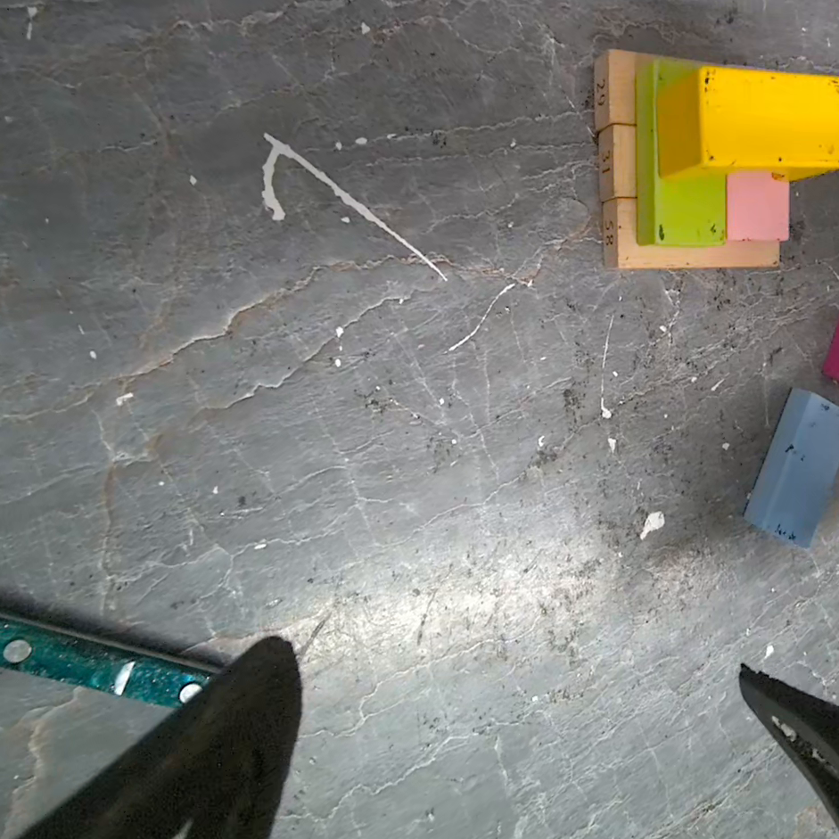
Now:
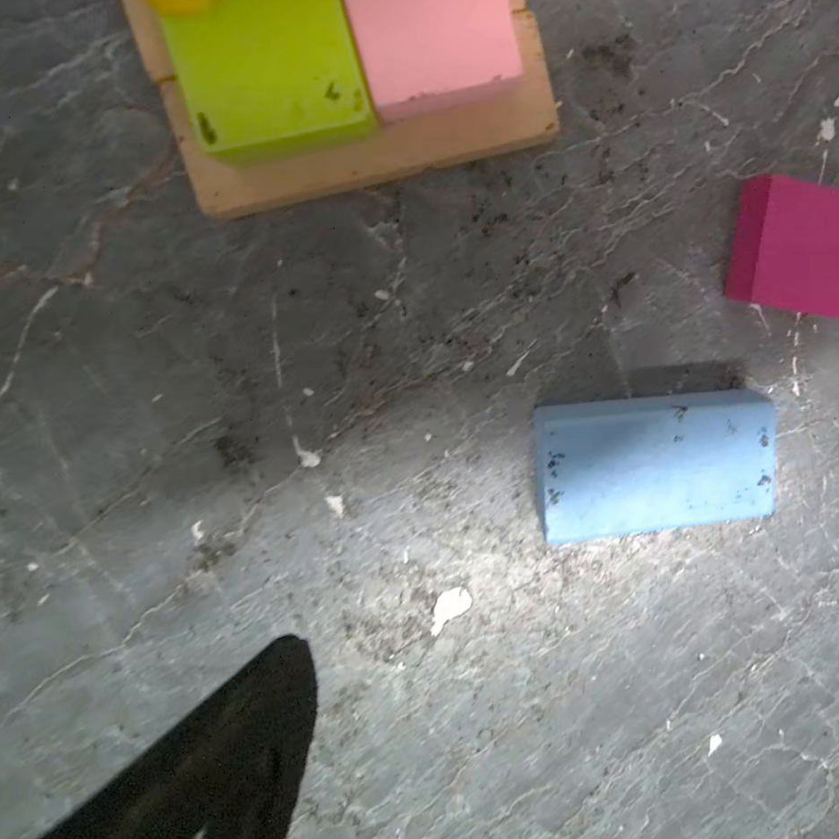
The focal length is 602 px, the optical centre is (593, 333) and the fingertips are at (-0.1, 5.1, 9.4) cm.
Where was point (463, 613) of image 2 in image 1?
[658, 529]
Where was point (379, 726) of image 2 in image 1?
[600, 591]
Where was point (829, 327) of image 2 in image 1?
out of view
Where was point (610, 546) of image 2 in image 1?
[741, 506]
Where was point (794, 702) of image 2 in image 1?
[814, 634]
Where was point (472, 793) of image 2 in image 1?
[637, 651]
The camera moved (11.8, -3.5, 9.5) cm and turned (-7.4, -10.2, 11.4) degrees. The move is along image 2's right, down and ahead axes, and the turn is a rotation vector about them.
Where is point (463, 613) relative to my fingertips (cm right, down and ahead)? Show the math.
Match in image 1: (658, 529)
Lens distortion: small
Corrected for the turn = (658, 529) rotated by (7.4, 10.2, -11.4) degrees = (796, 425)
Disparity in x = 796 − 463 = 333 px
Pixels from centre = 796 − 593 = 203 px
Depth = (focal length × move right − pixels from centre × move ahead) / disparity = (602 × 11.8 − 203 × 9.5) / 333 = (7103.6 − 1928.5) / 333 = 5175.1 / 333 = 15.5 cm
Right of the camera ≈ -3.4 cm
Down from the camera ≈ 6.8 cm
From the fingertips = (right, down, depth) − fingertips = (-3.4, 6.8, 15.5) − (-0.1, 5.1, 9.4) = (-3.3, 1.7, 6.1) cm
Between the fingers? no
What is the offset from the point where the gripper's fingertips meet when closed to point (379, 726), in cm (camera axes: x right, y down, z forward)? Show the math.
Match in image 1: (600, 591)
Lens distortion: small
Corrected for the turn = (600, 591) rotated by (7.4, 10.2, -11.4) degrees = (748, 492)
Disparity in x = 748 − 379 = 369 px
Pixels from centre = 748 − 593 = 155 px
Depth = (focal length × move right − pixels from centre × move ahead) / disparity = (602 × 11.8 − 155 × 9.5) / 369 = (7103.6 − 1472.5) / 369 = 5631.1 / 369 = 15.3 cm
Right of the camera ≈ -5.5 cm
Down from the camera ≈ 9.4 cm
From the fingertips = (right, down, depth) − fingertips = (-5.5, 9.4, 15.3) − (-0.1, 5.1, 9.4) = (-5.4, 4.3, 5.9) cm
Between the fingers? no
